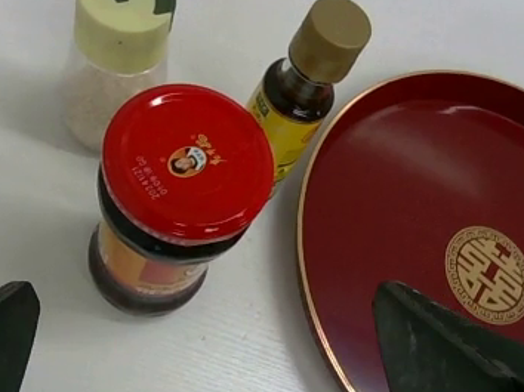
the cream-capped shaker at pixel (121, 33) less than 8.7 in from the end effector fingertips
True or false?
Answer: True.
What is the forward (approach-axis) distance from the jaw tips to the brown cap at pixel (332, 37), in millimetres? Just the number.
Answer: 129
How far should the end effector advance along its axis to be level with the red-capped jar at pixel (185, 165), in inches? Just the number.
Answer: 2.9
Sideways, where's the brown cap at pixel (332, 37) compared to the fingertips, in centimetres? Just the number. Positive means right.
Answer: 5.0
